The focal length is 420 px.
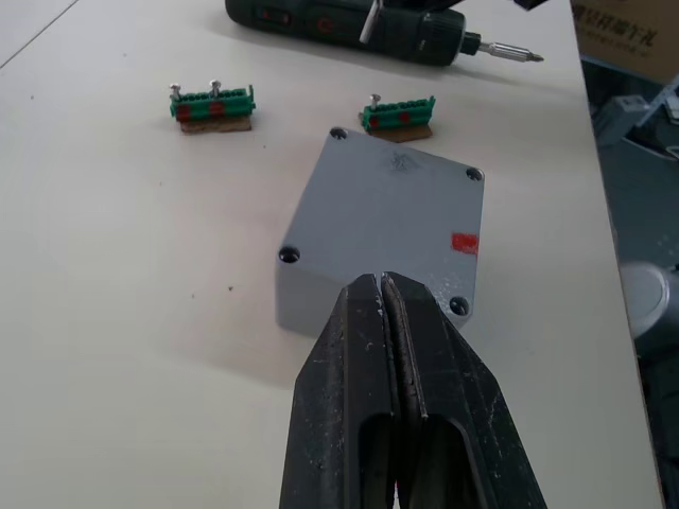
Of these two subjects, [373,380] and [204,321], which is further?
[204,321]

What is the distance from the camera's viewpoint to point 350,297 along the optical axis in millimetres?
80

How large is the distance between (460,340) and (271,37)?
29.5 cm

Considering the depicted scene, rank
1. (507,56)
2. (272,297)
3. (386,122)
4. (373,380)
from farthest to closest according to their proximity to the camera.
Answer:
(507,56) > (386,122) > (272,297) > (373,380)

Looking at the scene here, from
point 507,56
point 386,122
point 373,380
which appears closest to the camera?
point 373,380

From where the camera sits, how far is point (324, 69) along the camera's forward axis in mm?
290

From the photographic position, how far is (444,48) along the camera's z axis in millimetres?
293

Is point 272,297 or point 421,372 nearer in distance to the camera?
point 421,372

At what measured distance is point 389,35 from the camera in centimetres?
28.8

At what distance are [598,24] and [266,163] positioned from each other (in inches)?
55.78

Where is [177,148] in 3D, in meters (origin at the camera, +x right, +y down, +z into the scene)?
(-0.092, -0.058, 0.233)

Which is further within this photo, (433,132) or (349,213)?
(433,132)

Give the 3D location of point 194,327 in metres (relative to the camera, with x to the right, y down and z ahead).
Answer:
(-0.063, 0.032, 0.180)

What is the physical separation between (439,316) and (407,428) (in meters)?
0.022

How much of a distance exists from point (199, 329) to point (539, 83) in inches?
12.20

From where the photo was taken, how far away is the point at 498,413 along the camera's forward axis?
0.199 feet

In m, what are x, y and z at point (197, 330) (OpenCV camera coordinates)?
(-0.062, 0.033, 0.180)

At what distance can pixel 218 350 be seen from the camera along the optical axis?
0.578 ft

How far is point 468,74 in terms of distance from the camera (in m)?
0.315

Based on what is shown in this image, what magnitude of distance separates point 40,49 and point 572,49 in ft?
1.341

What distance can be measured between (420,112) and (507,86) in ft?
0.332

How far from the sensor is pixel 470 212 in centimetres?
16.9

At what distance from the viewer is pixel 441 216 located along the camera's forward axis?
0.165 metres
